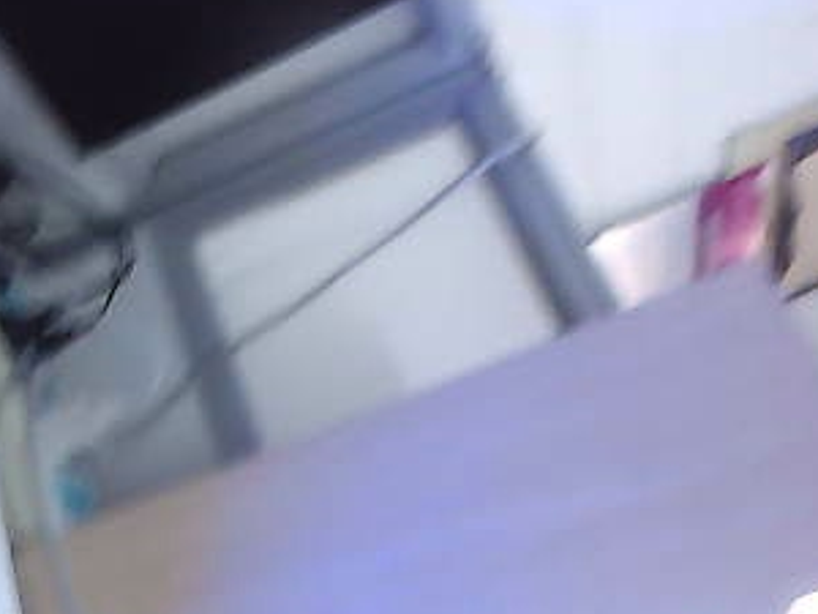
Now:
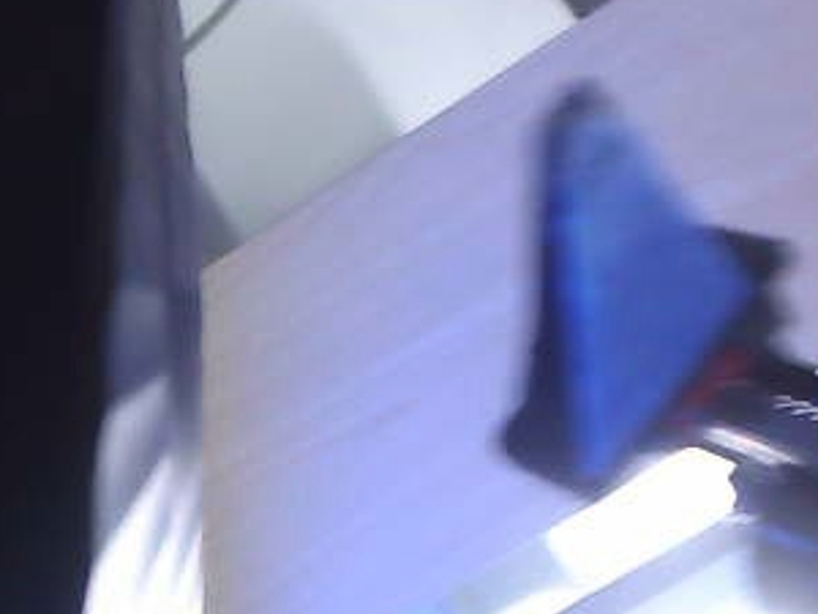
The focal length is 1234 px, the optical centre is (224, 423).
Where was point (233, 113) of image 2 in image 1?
[288, 383]
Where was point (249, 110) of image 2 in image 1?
[301, 383]
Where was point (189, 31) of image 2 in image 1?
[271, 319]
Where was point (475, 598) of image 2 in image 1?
out of view
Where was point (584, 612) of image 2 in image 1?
out of view
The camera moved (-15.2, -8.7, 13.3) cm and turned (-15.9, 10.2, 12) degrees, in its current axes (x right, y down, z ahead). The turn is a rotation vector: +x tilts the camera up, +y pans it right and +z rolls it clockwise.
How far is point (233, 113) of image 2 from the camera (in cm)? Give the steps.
Same point in image 1: (288, 383)
Lens distortion: small
Without the rotation = (288, 383) rotated by (15.9, -10.2, -12) degrees = (17, 38)
Disparity in x = 17 - 233 = -216 px
Pixels from centre = 17 - 224 = -207 px
Depth = (focal length × move right - pixels from centre × move ahead) / disparity = (1234 × (-15.2) - (-207) × 13.3) / (-216) = (-18756.8 - (-2753.1)) / (-216) = -16003.7 / (-216) = 74.1 cm
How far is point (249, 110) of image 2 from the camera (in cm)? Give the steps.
Same point in image 1: (301, 383)
Lens distortion: small
Without the rotation = (301, 383) rotated by (15.9, -10.2, -12) degrees = (31, 36)
Disparity in x = 31 - 249 = -218 px
Pixels from centre = 31 - 224 = -193 px
Depth = (focal length × move right - pixels from centre × move ahead) / disparity = (1234 × (-15.2) - (-193) × 13.3) / (-218) = (-18756.8 - (-2566.9)) / (-218) = -16189.9 / (-218) = 74.3 cm
